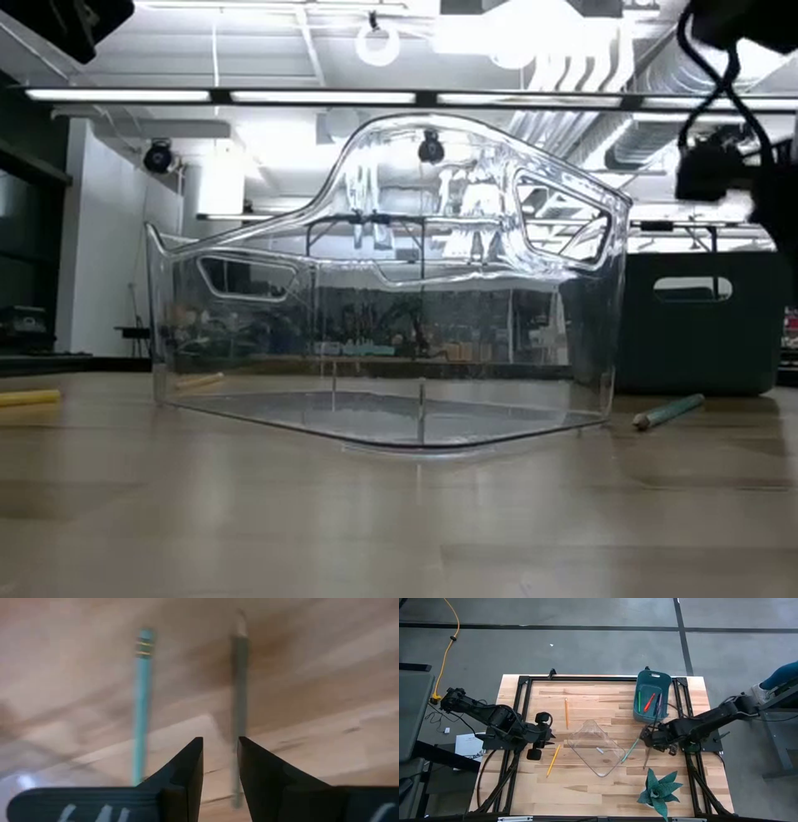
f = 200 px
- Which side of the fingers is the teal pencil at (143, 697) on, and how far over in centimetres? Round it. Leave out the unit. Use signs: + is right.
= -6
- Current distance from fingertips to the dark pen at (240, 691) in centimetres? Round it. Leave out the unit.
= 6
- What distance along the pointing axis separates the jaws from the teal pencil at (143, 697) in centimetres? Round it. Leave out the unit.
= 7
